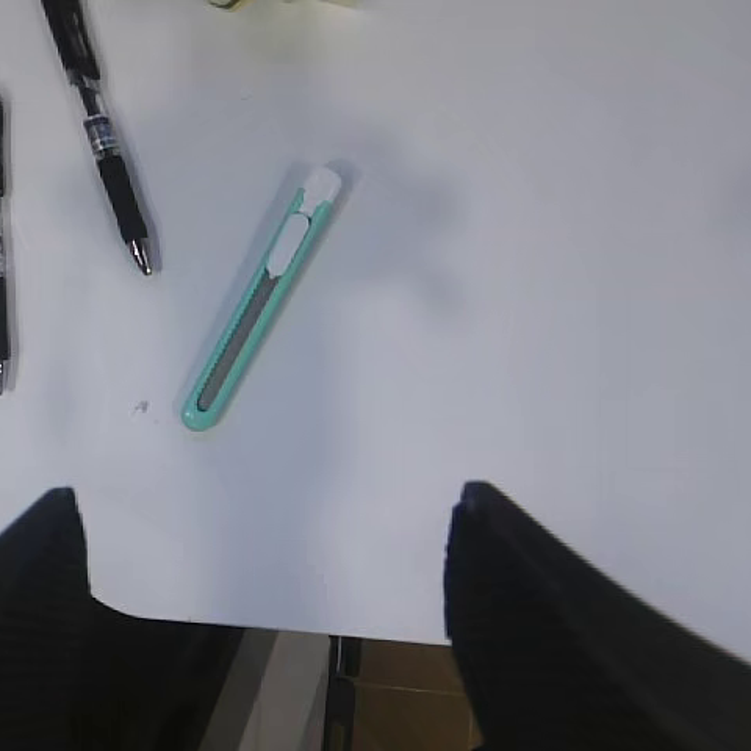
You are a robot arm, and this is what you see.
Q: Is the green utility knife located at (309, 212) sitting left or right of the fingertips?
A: Right
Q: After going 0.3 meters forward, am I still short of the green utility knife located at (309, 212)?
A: No
